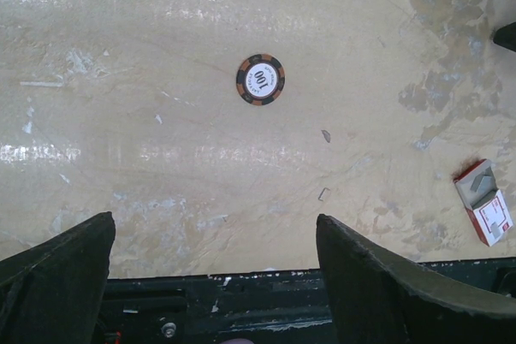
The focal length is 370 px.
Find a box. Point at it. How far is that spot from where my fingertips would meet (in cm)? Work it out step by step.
Where the fingertips would meet: at (215, 221), depth ≈ 14.8 cm
Box: at (487, 210), depth ≈ 41.2 cm
Ahead = object depth - fingertip depth = 41.2 - 14.8 = 26.4 cm
Right of the fingertips ≈ 29.3 cm
Down from the fingertips ≈ 3.2 cm
Total distance = √(ahead² + right² + down²) = √(26.4² + 29.3² + 3.2²) = 39.6 cm
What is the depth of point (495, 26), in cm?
34.1
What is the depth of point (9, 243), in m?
0.28
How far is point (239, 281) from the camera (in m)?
0.35
